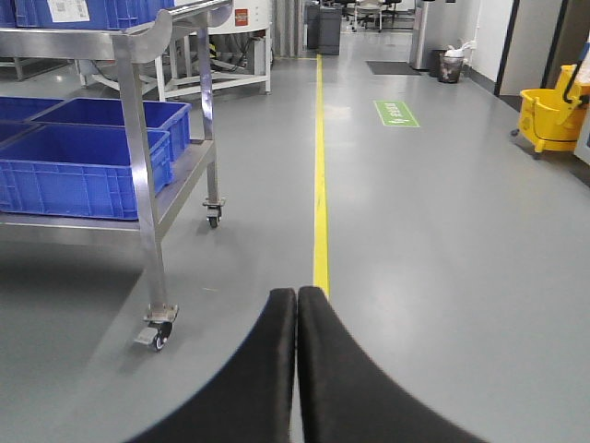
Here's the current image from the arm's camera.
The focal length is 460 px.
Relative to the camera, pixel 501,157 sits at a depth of 2.942m.
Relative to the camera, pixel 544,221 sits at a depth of 2.185m.
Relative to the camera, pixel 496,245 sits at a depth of 1.980m.
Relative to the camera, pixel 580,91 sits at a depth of 2.580m.
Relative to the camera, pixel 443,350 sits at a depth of 1.407m.
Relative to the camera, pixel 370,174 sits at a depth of 2.623m.
